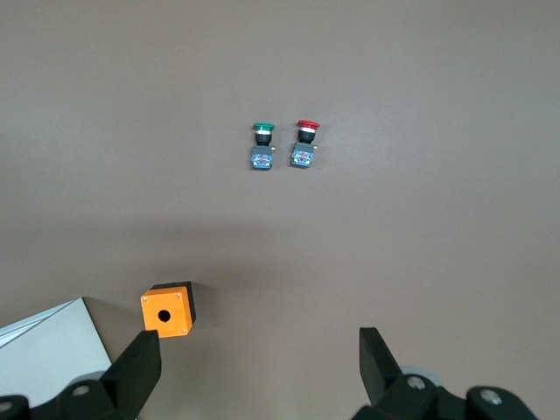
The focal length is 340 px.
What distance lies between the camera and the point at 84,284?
0.64 meters

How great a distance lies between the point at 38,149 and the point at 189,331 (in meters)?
0.44

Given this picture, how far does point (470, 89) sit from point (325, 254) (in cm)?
39.2

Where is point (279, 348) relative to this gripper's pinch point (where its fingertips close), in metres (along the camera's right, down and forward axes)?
(0.006, 0.208, 0.494)

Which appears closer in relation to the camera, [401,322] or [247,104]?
[247,104]

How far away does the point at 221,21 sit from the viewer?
585 mm

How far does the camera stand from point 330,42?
1.931 ft

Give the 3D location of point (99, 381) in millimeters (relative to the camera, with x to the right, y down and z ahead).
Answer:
(-62, 57, 113)

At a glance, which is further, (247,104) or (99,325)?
(99,325)

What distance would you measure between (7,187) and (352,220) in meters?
0.64

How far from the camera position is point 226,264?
2.091ft

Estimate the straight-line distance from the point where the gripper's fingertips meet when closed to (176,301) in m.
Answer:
0.46

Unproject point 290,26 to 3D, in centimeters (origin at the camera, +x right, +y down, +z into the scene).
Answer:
(1.5, -32.2, 58.6)

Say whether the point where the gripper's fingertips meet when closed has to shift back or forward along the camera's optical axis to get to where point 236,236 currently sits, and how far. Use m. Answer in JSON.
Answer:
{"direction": "forward", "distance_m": 0.467}

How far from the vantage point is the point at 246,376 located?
2.181 ft

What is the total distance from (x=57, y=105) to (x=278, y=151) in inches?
16.01

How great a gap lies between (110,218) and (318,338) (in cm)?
45.5

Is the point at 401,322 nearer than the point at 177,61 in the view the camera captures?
No

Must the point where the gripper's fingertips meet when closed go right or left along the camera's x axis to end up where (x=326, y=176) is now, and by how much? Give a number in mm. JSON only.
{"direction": "right", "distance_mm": 92}

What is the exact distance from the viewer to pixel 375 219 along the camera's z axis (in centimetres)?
62.6

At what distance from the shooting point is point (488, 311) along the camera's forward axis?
647 mm

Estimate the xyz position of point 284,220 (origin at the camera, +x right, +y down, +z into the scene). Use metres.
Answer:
(0.005, 0.018, 0.627)

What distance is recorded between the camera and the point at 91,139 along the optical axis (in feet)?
2.00

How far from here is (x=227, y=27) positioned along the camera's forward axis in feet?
1.92

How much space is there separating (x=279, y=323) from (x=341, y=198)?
10.51 inches
